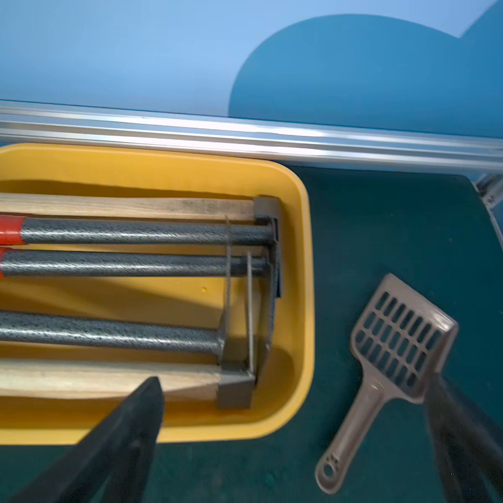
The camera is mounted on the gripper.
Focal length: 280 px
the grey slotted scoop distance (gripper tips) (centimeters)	25.7
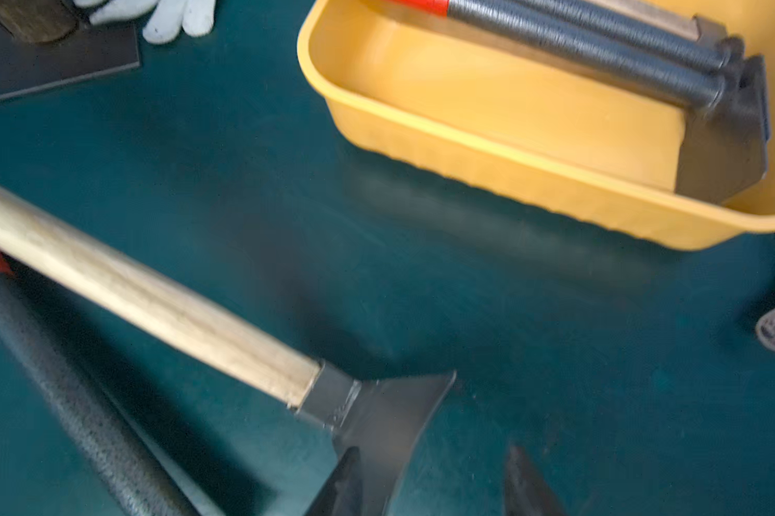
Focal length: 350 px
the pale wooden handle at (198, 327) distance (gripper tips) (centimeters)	13.5
